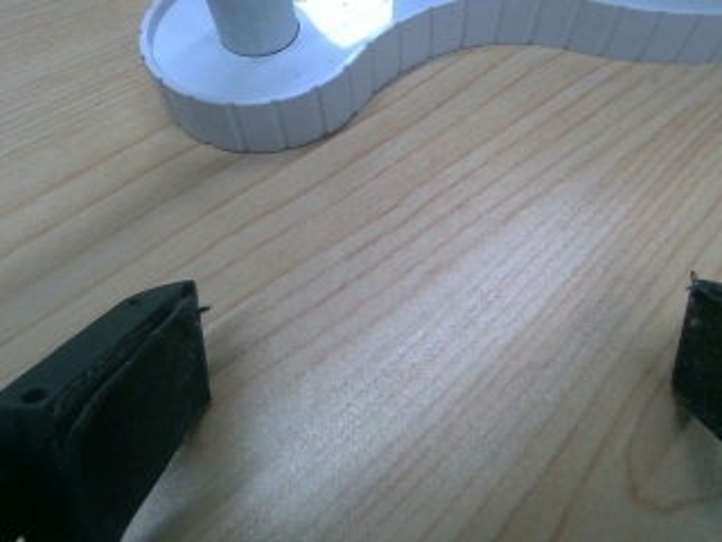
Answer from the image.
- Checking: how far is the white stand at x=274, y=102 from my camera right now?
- 11.1 cm.
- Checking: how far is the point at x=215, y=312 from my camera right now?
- 10.3 cm.
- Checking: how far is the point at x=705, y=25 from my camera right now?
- 12.4 cm.
